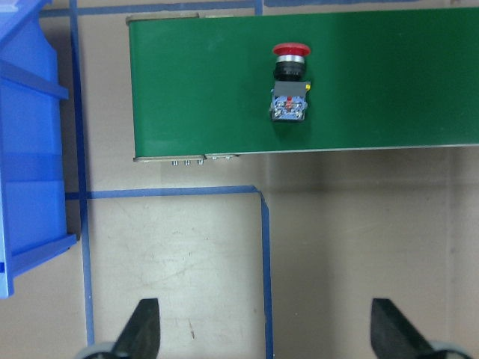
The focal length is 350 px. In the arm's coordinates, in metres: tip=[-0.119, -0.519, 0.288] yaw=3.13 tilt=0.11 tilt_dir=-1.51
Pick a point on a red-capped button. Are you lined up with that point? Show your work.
Red-capped button: pixel (298, 48)
Spot straight below the gripper: (255, 224)
Error right in the image: about 0.048 m
Error up in the image: about 0.200 m
Image right, in the arm's axes = (cos(yaw), sin(yaw)) = (cos(3.13), sin(3.13)) = (-1.000, 0.012)
Image up, in the arm's axes = (-sin(yaw), cos(yaw)) = (-0.012, -1.000)
Move = error right * image right + error up * image up = 0.048 * (-1.000, 0.012) + 0.200 * (-0.012, -1.000) = (-0.050, -0.199) m
New position = tip + move = (-0.119, -0.519) + (-0.050, -0.199) = (-0.169, -0.718) m
Length of the move = sqrt((-0.050)^2 + (-0.199)^2) = 0.205 m
Lined up (within 0.02 m)? 0.205 >= 0.02, so no
